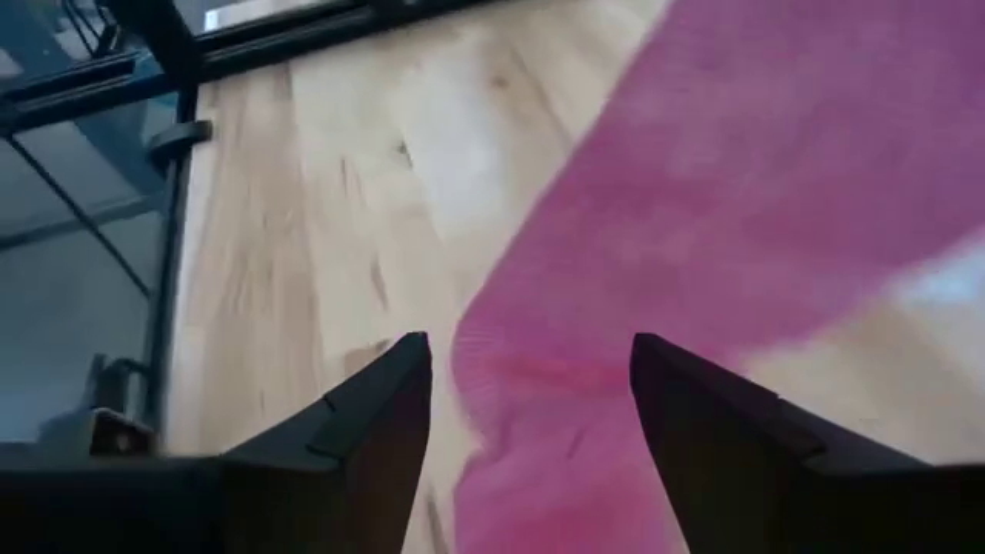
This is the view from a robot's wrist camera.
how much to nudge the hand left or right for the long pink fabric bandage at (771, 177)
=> 18.6 centimeters to the right.
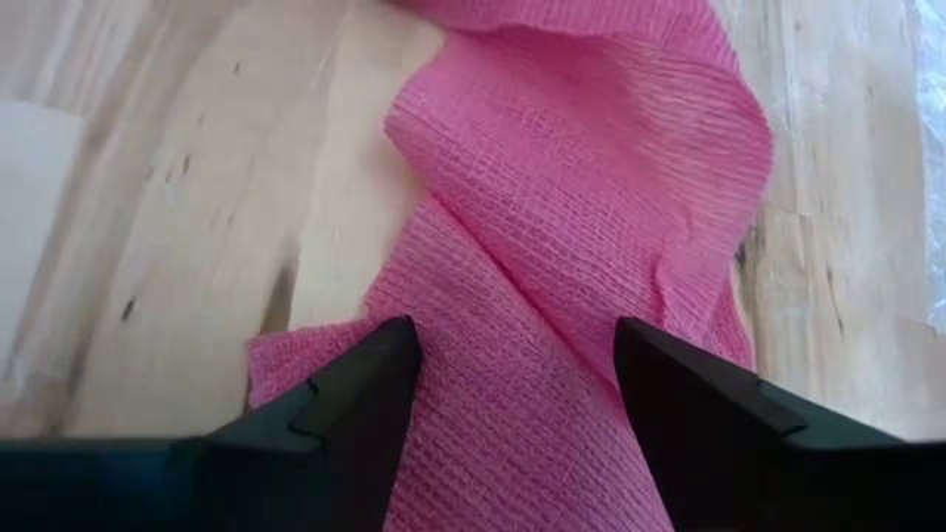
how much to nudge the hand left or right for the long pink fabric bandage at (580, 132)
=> 1.7 centimeters to the right.
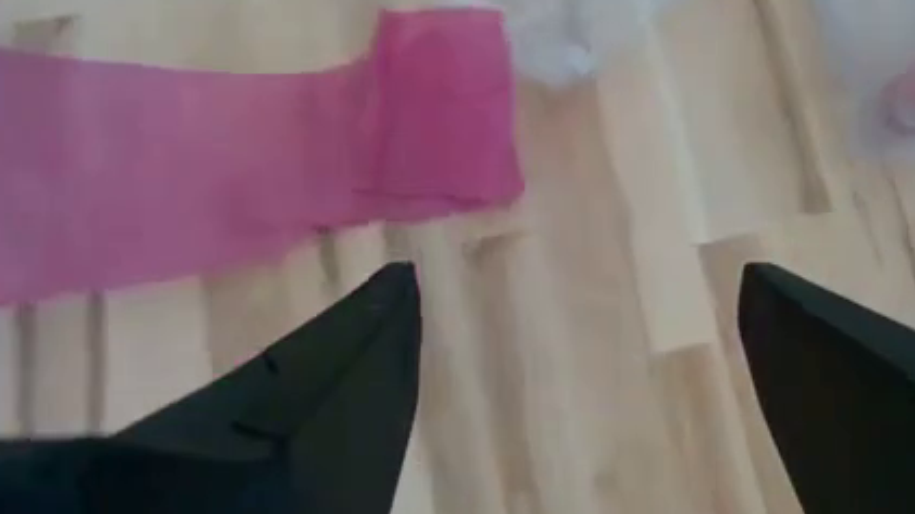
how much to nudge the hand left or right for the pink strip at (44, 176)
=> 25.4 centimeters to the left.
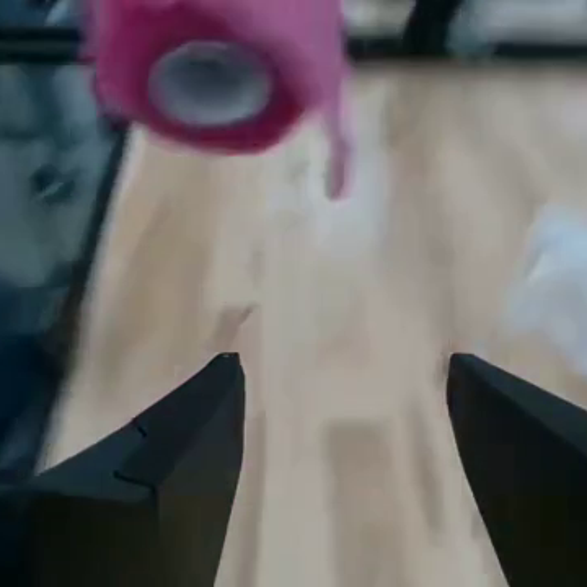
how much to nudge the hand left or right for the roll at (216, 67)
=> 2.8 centimeters to the left.
